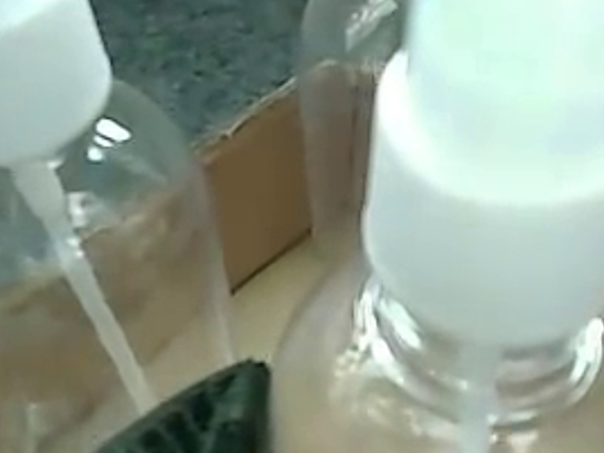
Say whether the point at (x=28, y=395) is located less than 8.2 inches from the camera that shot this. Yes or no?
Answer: yes
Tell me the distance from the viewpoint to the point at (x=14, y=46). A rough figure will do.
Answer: 4 inches
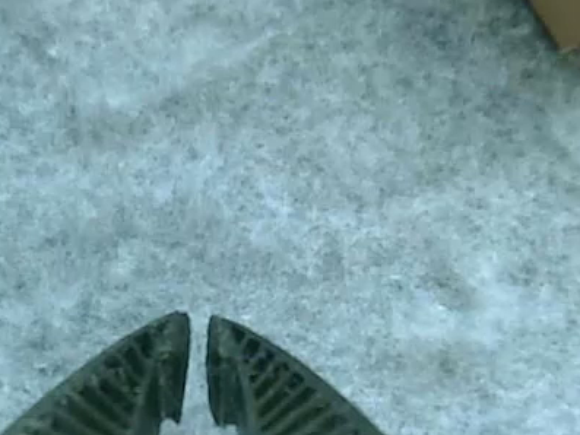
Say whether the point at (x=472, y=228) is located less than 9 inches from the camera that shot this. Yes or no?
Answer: yes
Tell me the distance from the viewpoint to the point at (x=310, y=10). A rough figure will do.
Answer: 6 inches
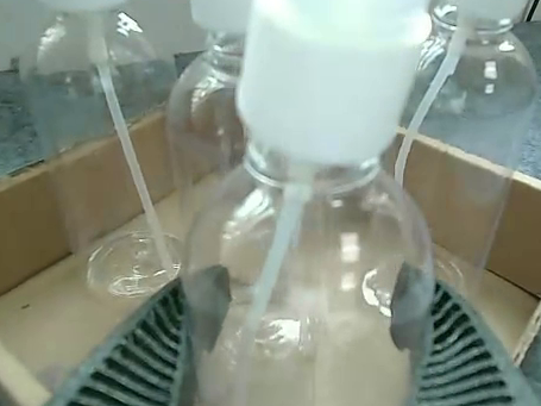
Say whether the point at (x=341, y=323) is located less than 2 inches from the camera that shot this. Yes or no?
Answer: no
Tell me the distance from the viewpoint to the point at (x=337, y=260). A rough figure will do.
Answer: 3 inches
